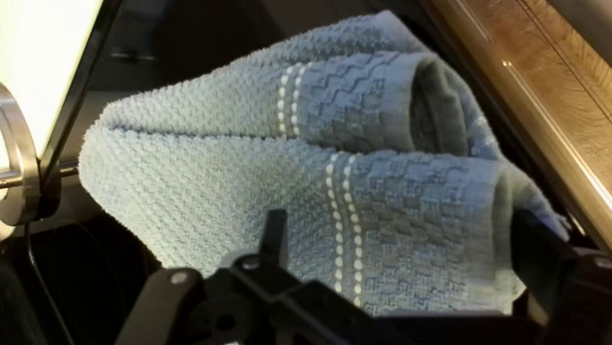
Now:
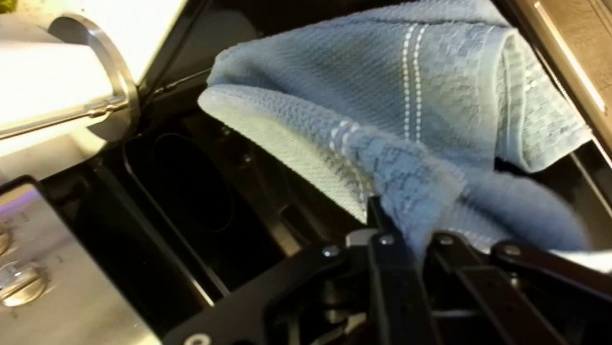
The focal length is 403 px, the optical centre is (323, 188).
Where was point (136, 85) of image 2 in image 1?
[37, 160]
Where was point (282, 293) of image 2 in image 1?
on the gripper
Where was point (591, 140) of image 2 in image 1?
hidden
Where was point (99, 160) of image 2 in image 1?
[2, 248]
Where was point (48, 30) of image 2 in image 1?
out of view
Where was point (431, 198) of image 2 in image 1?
moved
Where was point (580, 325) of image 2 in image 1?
on the gripper
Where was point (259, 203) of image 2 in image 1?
hidden
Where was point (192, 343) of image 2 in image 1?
on the gripper
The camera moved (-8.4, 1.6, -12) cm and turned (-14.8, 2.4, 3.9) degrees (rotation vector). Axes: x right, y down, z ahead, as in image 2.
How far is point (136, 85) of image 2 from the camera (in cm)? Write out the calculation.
Same point in image 1: (37, 160)
Lens distortion: small
Corrected for the turn = (37, 160) rotated by (14.8, -2.4, -3.9) degrees = (-9, 71)
Shift in x = -9 - 136 = -145 px
Pixels from centre = -9 - 323 = -332 px
Depth = (focal length * move right - pixels from centre * move ahead) / shift = (403 * (-8.4) - (-332) * (-12)) / (-145) = (-3385.2 - 3984) / (-145) = -7369.2 / (-145) = 50.8 cm
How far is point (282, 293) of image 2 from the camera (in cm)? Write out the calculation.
Same point in image 1: it moves with the camera, so can't triangulate
Depth by eye ~ 10.2 cm
